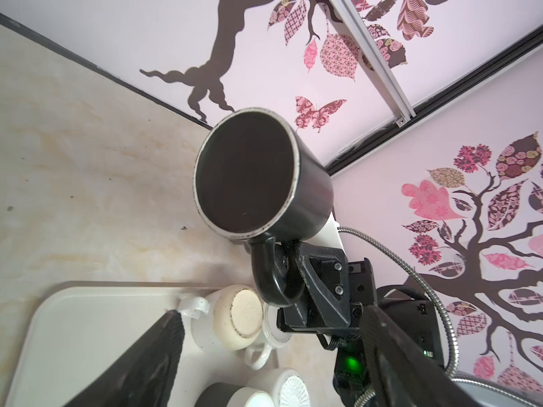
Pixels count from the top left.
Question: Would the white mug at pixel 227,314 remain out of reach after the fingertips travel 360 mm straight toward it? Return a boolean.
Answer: False

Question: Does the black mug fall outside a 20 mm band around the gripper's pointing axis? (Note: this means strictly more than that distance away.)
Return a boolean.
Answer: True

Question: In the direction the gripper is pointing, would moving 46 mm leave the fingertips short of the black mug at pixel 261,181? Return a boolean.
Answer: True

